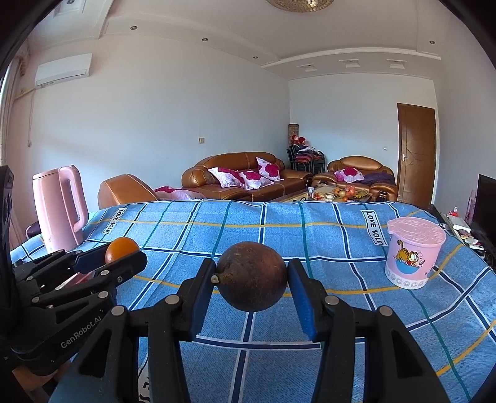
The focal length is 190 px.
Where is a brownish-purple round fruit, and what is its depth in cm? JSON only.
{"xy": [250, 279], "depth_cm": 10.1}
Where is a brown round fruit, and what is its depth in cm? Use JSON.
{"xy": [121, 246], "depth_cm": 13.7}
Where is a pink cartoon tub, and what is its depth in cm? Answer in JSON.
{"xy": [409, 270], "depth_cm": 18.6}
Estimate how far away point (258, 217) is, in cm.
37.5
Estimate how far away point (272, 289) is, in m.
0.10
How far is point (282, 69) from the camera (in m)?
3.25
